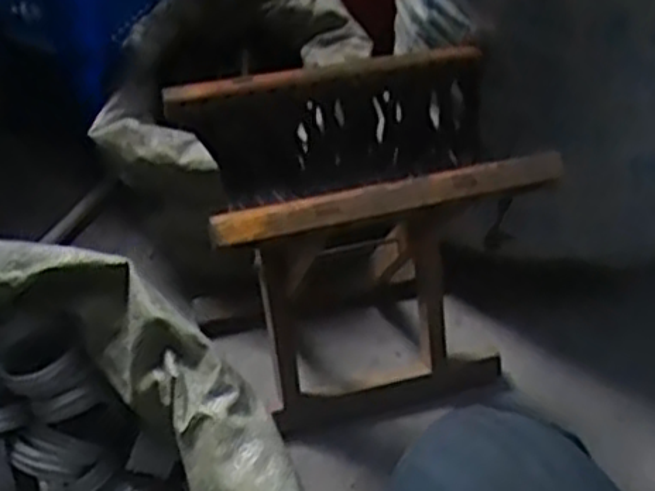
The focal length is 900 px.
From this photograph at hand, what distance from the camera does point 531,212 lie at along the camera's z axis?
1.082 m

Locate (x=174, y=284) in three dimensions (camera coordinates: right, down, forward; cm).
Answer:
(-19.7, 5.0, 116.8)

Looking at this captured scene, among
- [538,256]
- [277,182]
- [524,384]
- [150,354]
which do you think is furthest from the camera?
[538,256]

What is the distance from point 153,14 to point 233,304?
43.3 cm

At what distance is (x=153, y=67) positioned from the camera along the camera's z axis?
1.194 meters

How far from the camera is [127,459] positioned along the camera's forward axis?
674mm

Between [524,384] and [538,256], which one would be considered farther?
[538,256]

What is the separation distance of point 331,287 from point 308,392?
0.166 m

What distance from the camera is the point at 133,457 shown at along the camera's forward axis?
2.206 ft

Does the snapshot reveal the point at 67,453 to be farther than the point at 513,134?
No

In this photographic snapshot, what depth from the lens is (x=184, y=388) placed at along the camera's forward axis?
591 mm

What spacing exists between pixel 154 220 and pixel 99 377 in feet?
1.595

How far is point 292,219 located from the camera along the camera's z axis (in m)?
0.766

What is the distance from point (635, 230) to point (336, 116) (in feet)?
1.438

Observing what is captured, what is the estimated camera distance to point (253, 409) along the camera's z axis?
1.933 feet

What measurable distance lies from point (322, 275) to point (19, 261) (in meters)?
0.554

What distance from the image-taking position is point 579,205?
1.061 m

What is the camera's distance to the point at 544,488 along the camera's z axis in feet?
1.441

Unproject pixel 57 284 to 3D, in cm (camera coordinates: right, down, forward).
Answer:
(-18.6, 2.7, 62.9)

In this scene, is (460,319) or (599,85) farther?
(460,319)

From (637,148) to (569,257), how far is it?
0.193 meters

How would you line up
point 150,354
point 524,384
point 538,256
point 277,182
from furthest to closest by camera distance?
point 538,256 → point 524,384 → point 277,182 → point 150,354

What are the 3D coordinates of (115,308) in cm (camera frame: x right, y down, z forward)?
(-14.6, 4.3, 62.6)
